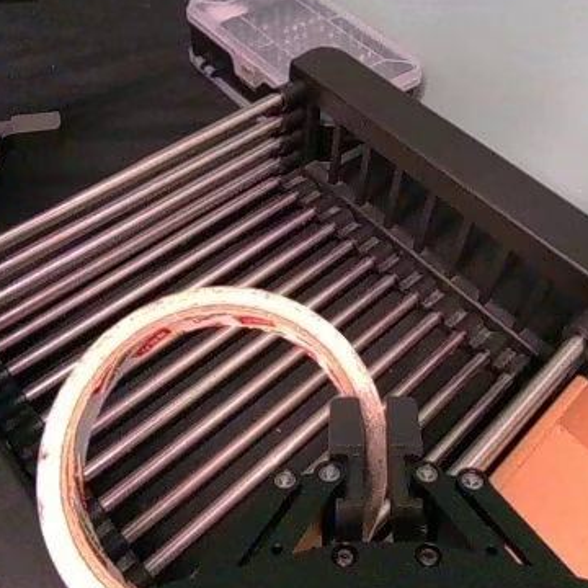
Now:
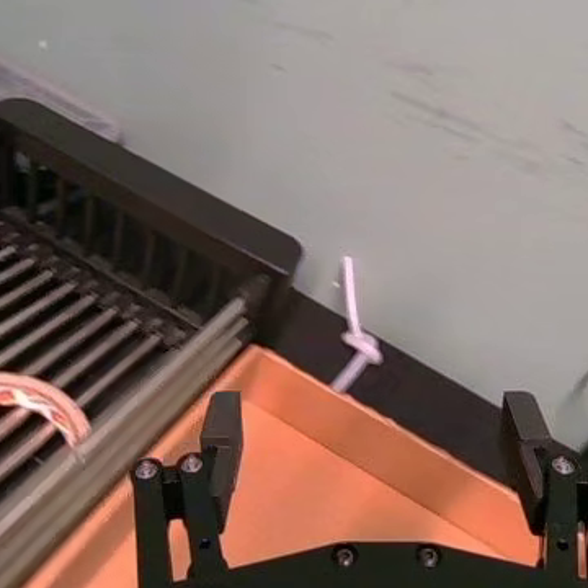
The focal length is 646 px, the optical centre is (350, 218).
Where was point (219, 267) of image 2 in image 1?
[548, 279]
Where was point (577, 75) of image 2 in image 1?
out of view
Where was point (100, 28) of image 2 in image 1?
out of view
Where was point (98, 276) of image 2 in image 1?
[398, 252]
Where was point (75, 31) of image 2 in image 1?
out of view
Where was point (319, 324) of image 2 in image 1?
out of view
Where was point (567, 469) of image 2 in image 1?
out of view
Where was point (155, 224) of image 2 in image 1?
[474, 217]
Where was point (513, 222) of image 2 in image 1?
out of view
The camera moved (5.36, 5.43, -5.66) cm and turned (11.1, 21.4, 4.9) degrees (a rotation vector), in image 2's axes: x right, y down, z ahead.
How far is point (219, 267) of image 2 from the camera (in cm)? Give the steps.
Same point in image 1: (548, 279)
Lens distortion: small
Corrected for the turn = (548, 279) rotated by (-11.1, -21.4, -4.9) degrees = (313, 398)
Shift in y = 398 - 267 = 131 px
Pixels from centre = 398 - 218 = 180 px
Depth = (focal length * move down - pixels from centre * move ahead) / shift = (646 * 5.43 - 180 * (-5.66)) / 131 = (3507.78 - (-1018.8)) / 131 = 4526.58 / 131 = 34.6 cm
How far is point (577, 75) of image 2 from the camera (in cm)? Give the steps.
Same point in image 1: out of view, so can't triangulate
Depth ≈ 33.1 cm
